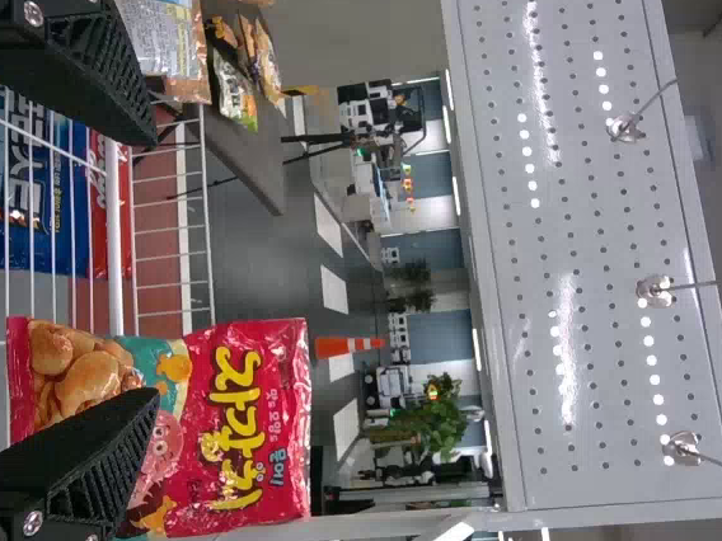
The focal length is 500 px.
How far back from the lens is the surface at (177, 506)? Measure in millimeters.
374
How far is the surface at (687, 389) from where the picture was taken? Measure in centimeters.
39.9
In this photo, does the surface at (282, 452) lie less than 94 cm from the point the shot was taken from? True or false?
True.
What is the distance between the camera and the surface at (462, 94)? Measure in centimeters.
46.1
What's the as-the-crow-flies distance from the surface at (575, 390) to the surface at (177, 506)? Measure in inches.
12.8
